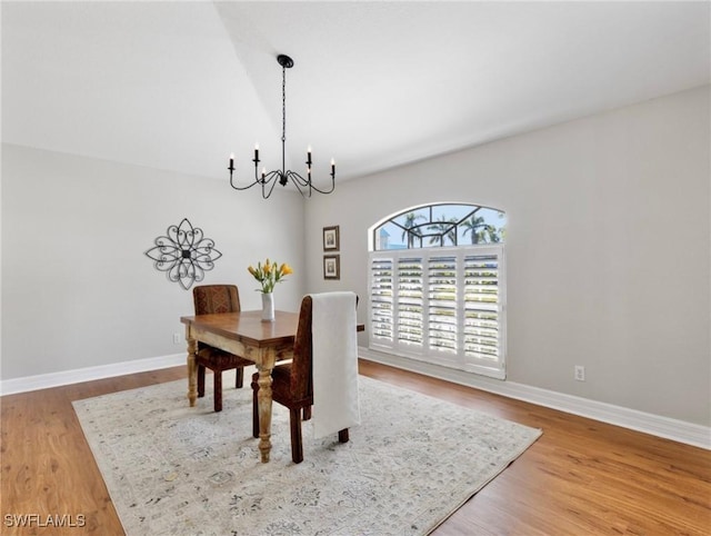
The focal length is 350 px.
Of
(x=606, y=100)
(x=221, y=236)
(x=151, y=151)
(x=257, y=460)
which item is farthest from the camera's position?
(x=221, y=236)

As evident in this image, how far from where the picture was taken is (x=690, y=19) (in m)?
2.01

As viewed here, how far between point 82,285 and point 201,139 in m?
2.07

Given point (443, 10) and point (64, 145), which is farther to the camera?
point (64, 145)

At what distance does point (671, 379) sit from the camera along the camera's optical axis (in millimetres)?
2502

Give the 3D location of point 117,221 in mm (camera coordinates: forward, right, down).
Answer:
(4059, -2760, -534)

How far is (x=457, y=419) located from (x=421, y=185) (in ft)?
8.36

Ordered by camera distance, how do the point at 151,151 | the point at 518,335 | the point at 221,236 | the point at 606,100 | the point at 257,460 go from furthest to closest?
the point at 221,236, the point at 151,151, the point at 518,335, the point at 606,100, the point at 257,460

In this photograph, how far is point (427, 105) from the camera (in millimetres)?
3146

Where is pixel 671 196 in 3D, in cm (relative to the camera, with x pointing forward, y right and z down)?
(249, 225, -51)

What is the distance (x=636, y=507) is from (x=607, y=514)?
0.59 feet

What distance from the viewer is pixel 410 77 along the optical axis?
288 centimetres

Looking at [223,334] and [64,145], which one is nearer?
[223,334]

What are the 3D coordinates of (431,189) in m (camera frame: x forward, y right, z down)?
(4.00, 0.87, -0.89)

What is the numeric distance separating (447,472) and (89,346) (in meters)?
3.93

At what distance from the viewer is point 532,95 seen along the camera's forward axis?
2.76m

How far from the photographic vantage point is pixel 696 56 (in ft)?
7.20

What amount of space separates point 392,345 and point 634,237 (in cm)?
269

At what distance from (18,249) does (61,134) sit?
123 cm

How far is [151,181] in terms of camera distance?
14.1 feet

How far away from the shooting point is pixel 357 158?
4297mm

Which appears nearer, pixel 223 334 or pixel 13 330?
pixel 223 334

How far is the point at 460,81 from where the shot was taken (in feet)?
9.21
